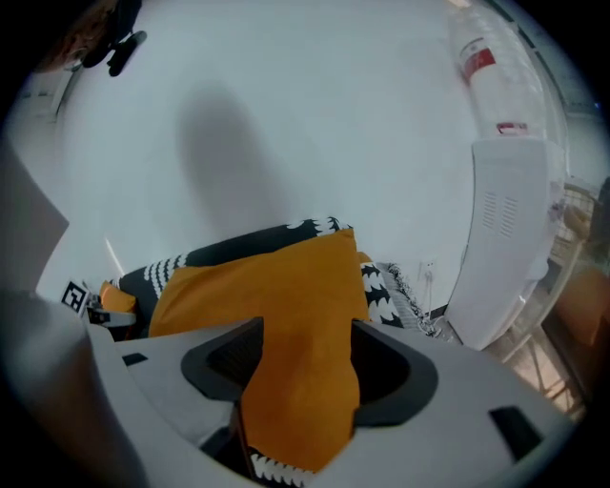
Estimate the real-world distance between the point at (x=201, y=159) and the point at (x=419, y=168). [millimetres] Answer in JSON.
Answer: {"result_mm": 579}
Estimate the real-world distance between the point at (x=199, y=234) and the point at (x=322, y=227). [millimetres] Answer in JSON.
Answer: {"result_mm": 348}
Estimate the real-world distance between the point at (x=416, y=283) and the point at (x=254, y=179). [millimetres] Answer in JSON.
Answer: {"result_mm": 611}
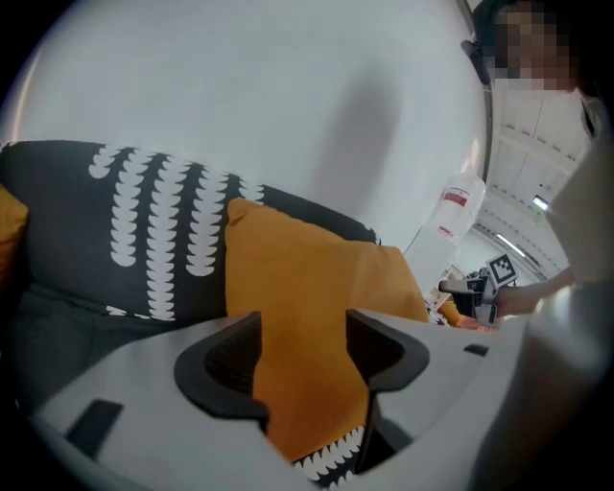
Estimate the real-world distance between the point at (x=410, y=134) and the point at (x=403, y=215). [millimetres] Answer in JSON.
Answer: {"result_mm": 349}
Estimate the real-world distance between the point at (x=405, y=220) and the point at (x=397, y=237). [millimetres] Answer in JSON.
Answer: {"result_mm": 102}
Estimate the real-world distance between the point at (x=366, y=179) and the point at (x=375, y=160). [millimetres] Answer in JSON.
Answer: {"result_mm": 62}
